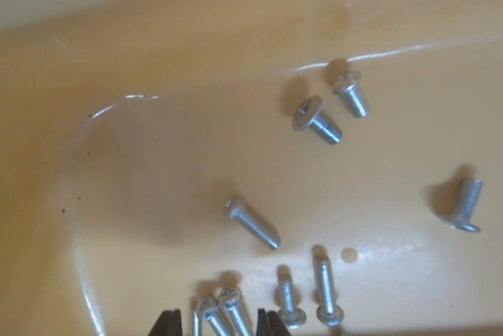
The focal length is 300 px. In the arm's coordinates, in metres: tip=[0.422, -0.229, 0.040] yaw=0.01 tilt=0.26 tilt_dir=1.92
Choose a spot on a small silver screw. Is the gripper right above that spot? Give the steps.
Small silver screw: pixel (239, 212)
Where the gripper would land: (227, 279)
Error right in the image ≈ 0.004 m
Error up in the image ≈ 0.026 m
Image right, in the arm's axes = (cos(yaw), sin(yaw)) = (cos(0.01), sin(0.01)) = (1.000, 0.010)
Image up, in the arm's axes = (-sin(yaw), cos(yaw)) = (-0.010, 1.000)
Move = error right * image right + error up * image up = 0.004 * (1.000, 0.010) + 0.026 * (-0.010, 1.000) = (0.004, 0.026) m
New position = tip + move = (0.422, -0.229) + (0.004, 0.026) = (0.426, -0.203) m
Length of the move = sqrt(0.004^2 + 0.026^2) = 0.026 m
Lined up (within 0.02 m)? 0.026 >= 0.02, so no
